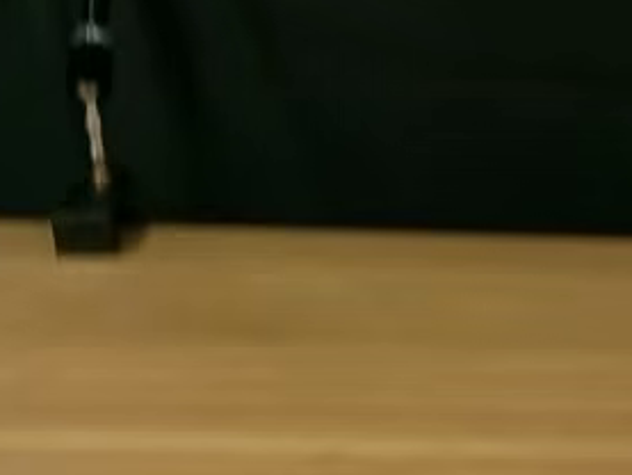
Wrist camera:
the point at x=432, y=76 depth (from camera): 75 cm.
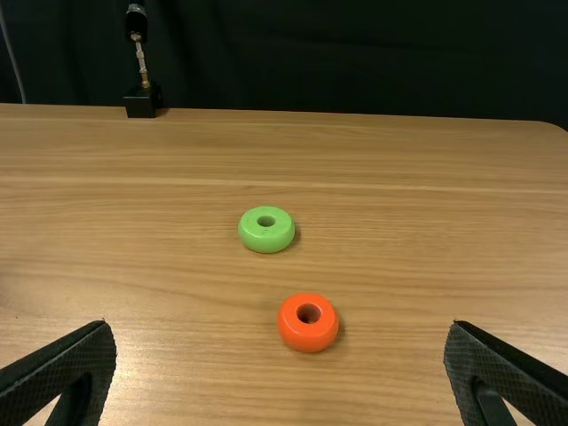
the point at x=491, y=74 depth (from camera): 63 cm.
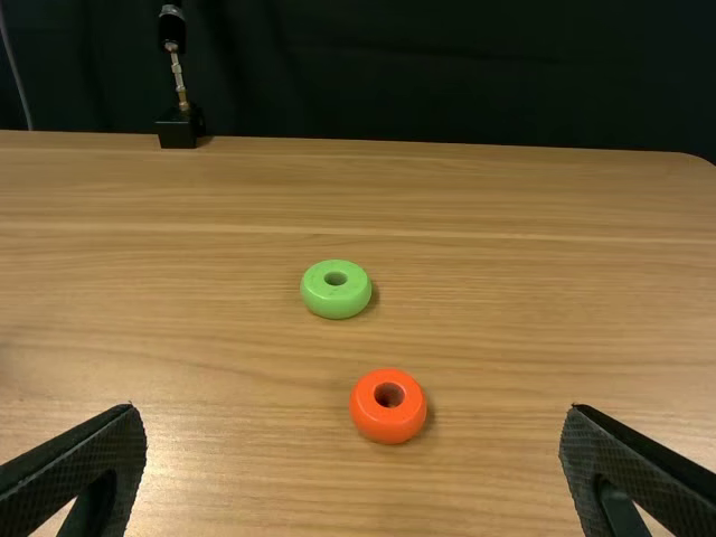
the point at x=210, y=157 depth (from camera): 54 cm.
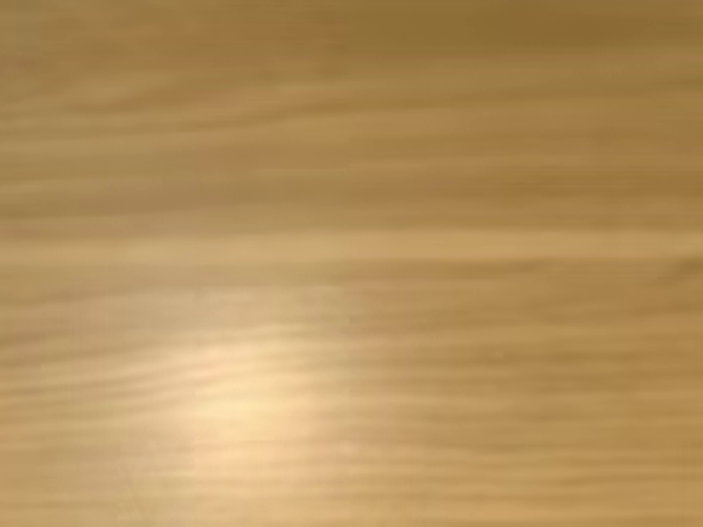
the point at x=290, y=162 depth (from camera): 39 cm.
